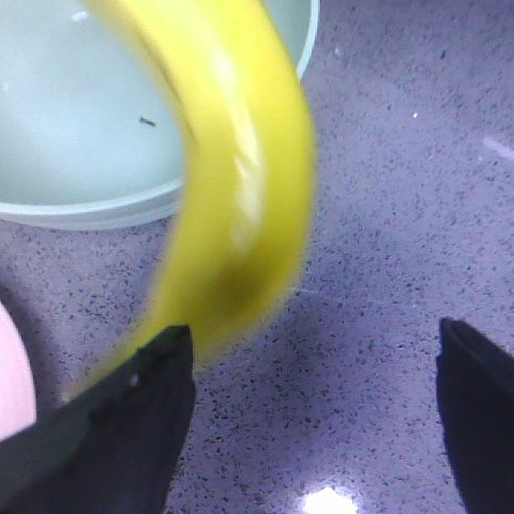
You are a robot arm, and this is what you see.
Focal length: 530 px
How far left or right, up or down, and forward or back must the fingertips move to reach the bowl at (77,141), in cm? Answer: Left by 12.2 cm / up by 2.0 cm / forward by 18.3 cm
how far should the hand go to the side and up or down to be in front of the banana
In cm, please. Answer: Left by 2.5 cm / up by 6.7 cm
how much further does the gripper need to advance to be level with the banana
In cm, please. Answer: 4.8 cm
